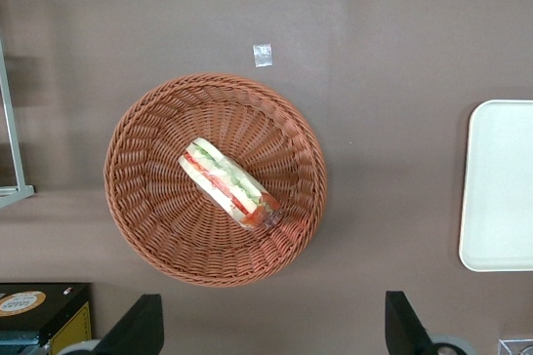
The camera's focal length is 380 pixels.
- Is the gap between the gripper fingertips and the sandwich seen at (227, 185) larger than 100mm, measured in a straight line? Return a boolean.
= true
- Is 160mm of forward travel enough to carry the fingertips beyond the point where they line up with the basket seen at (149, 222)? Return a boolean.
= false
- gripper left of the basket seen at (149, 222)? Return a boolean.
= false
